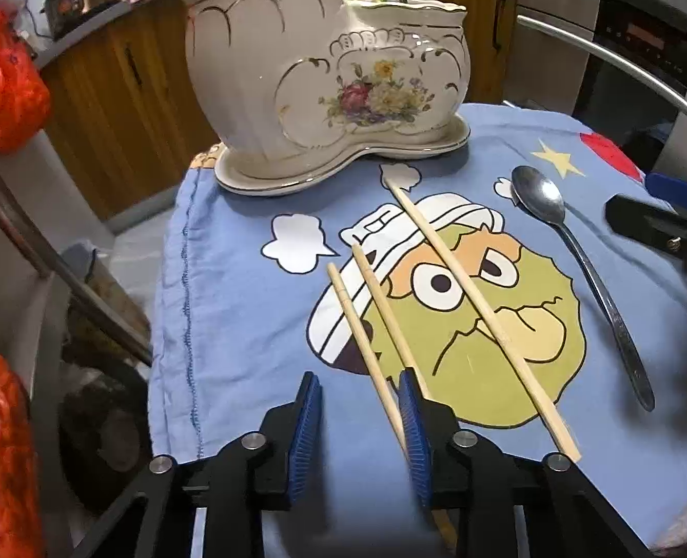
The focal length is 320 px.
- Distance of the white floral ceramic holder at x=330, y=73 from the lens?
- 13.4 cm
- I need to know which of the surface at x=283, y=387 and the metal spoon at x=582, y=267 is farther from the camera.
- the metal spoon at x=582, y=267
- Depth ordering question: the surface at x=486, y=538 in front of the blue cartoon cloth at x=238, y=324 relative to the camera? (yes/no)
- yes
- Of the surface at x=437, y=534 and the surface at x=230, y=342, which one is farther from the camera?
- the surface at x=230, y=342
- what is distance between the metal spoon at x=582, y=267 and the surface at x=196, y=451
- 22.4 cm
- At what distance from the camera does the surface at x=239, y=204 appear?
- 19.9 cm
